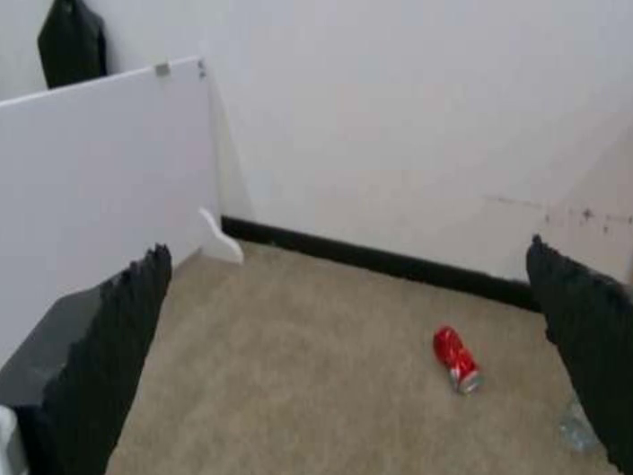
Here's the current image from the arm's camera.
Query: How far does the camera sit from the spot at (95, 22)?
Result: Approximately 135.2 cm
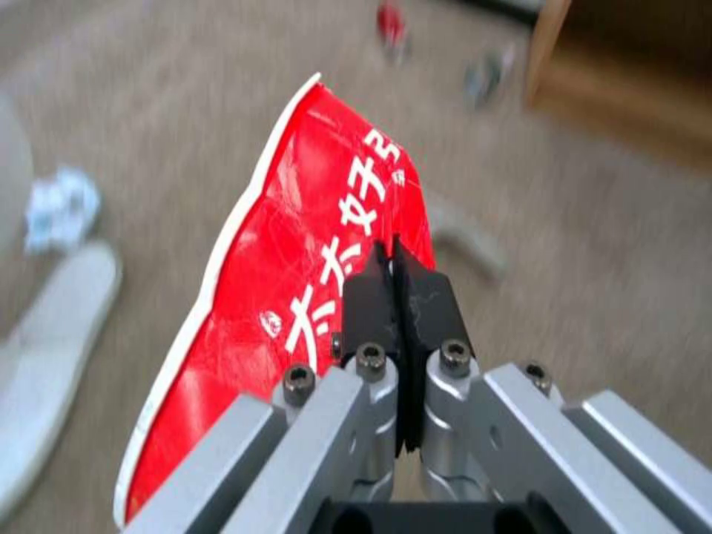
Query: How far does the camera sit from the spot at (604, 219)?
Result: Approximately 70.2 cm
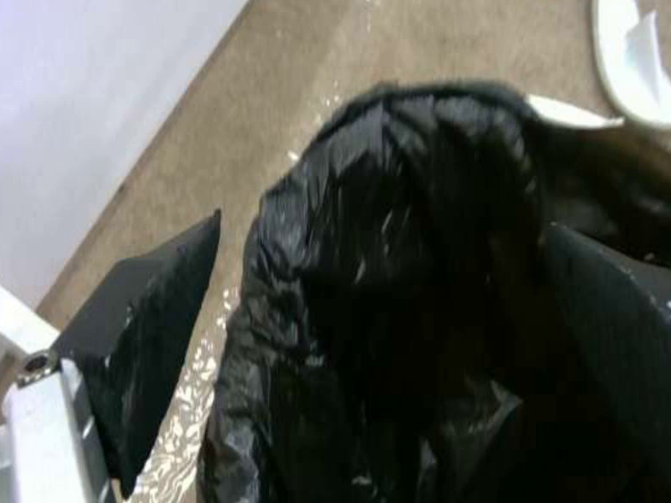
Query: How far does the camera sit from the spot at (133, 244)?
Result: Approximately 50.4 cm
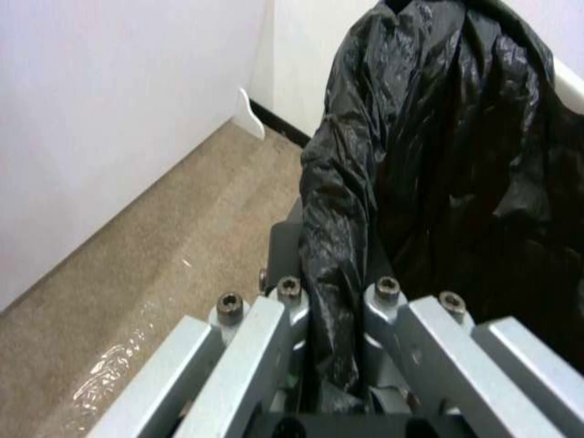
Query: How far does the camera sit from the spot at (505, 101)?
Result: Approximately 17.0 cm
